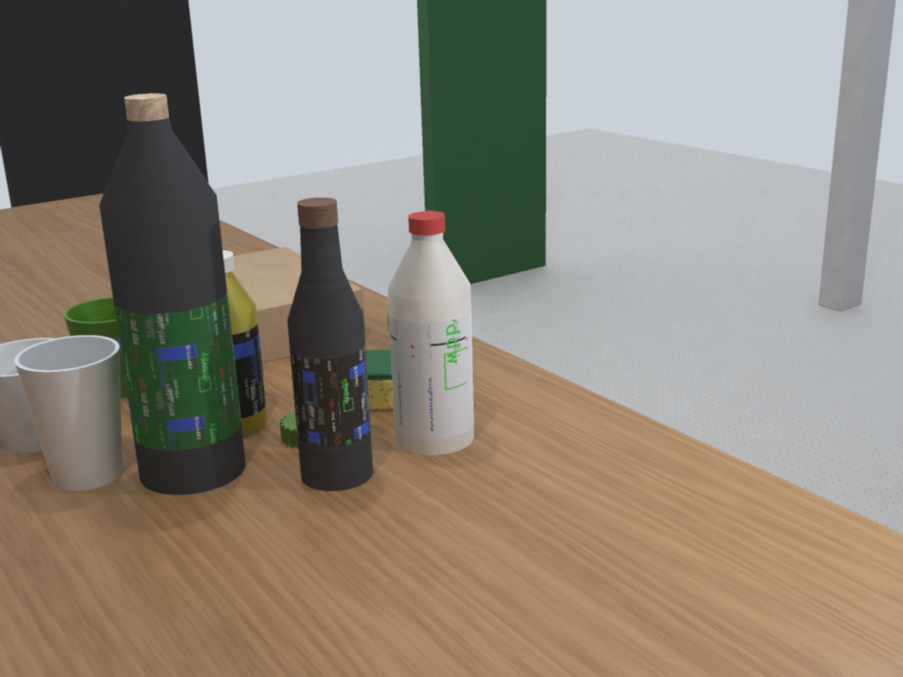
Of the cup seen at [75, 408] and point [817, 332], the shallower in depth is the cup seen at [75, 408].
Measured from the camera, the bottle seen at [328, 359] is 82 cm away.
Point [388, 414] and the bottle seen at [328, 359] are 19 cm apart.
Checking point [611, 320] against point [271, 320], the one with less depth is point [271, 320].
Point [388, 414] and point [719, 571] differ in depth, and the closer of them is point [719, 571].
Ranking point [70, 484] and point [277, 335] by depth, the farther comes out as point [277, 335].
